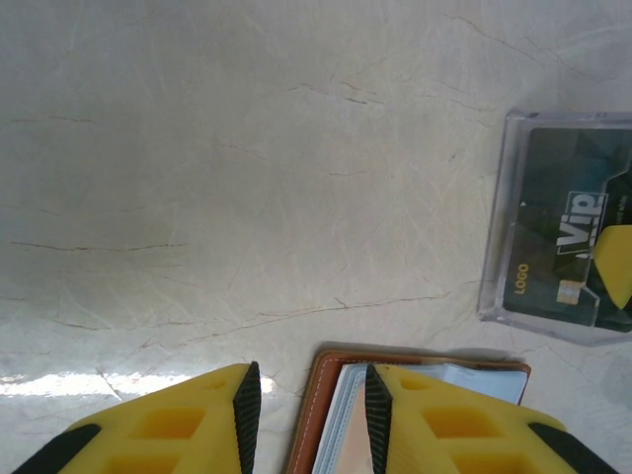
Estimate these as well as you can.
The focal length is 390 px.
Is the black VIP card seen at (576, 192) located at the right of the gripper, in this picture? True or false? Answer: true
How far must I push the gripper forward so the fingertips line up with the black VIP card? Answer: around 97 mm
